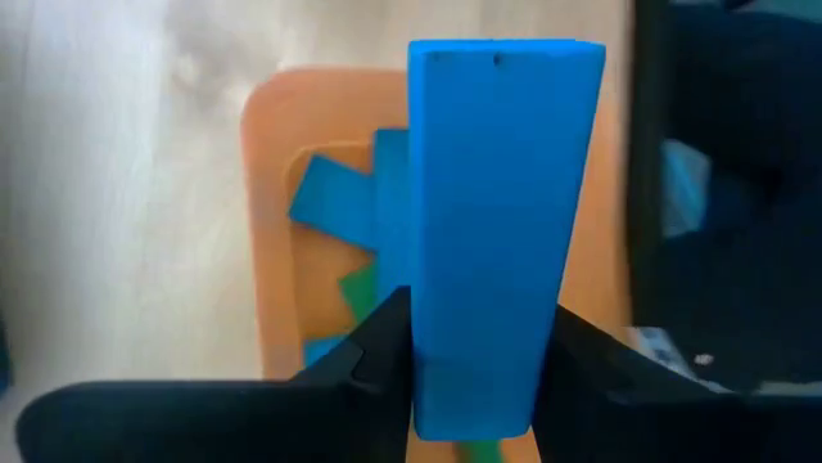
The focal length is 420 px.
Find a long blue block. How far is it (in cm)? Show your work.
Pixel: (495, 232)
Endpoints: (412, 240), (570, 240)
Apparent span = 570 - 412 = 158 px
Actual span: about 2.5 cm
Depth = focal length * actual span / apparent span = 420 * 2.5 / 158 = 6.6 cm
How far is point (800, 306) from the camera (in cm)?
25.5
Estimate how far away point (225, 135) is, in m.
0.17
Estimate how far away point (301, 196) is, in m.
0.17
